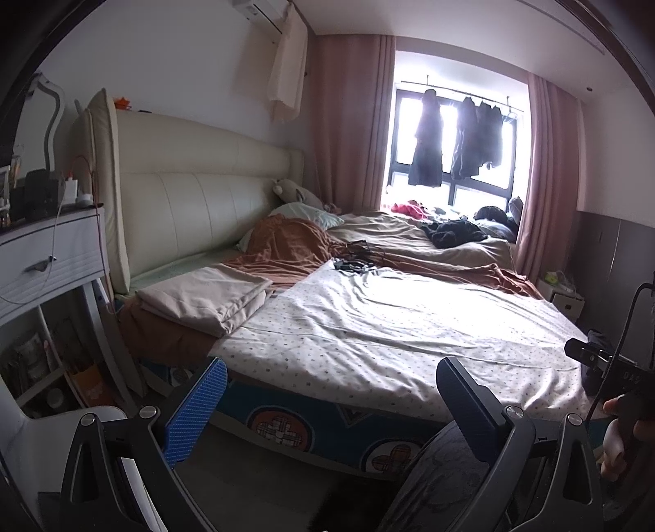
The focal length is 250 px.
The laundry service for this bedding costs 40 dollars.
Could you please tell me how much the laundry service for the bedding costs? 40 dollars
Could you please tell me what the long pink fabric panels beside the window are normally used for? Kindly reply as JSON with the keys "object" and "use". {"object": "curtains", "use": "covering a window to block light and give privacy"}
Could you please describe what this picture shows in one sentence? It shows a bedroom with an unmade bed in front of a bright window where dark clothes are hanging, with black gripper parts in the foreground.
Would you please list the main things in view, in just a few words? Bed, headboard, curtains, window, hanging clothes, bedside table, chair, blankets
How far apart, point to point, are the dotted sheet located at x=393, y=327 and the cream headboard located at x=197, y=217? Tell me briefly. Straight line: 34.6 inches.
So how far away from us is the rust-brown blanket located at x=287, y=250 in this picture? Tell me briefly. 46.0 inches, roughly.
